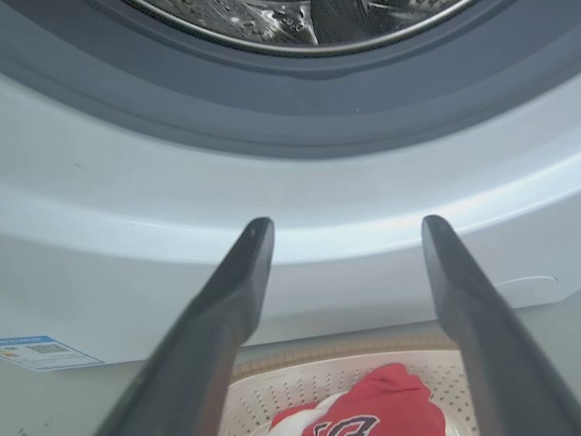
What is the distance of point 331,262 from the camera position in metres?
0.273

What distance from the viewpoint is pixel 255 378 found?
0.322m

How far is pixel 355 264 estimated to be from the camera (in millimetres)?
278

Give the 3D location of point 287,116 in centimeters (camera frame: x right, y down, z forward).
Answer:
(-0.1, -5.1, 19.1)

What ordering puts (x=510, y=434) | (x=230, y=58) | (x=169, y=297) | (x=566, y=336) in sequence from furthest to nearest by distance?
1. (x=566, y=336)
2. (x=169, y=297)
3. (x=230, y=58)
4. (x=510, y=434)

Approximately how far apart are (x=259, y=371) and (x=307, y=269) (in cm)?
10.1

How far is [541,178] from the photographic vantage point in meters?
0.223

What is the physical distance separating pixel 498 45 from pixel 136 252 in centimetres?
23.8

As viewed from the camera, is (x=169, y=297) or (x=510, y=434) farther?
(x=169, y=297)

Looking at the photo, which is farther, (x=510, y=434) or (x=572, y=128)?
(x=572, y=128)

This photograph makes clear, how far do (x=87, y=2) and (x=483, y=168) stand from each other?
233 millimetres

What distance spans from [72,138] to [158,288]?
0.132m

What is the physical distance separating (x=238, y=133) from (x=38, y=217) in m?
0.120

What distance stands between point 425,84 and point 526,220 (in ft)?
0.420

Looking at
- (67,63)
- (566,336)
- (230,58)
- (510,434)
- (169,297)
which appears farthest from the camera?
(566,336)

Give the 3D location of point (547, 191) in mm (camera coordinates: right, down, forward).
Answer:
(166, -17, 223)

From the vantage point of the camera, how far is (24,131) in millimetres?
190

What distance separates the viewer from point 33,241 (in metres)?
0.232

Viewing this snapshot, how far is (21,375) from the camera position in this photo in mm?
467

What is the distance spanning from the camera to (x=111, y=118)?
0.604 feet

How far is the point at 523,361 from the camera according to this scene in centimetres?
5.9

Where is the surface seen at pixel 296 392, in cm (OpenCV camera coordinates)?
(0.6, 16.5, 36.7)

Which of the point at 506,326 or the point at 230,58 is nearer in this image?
the point at 506,326
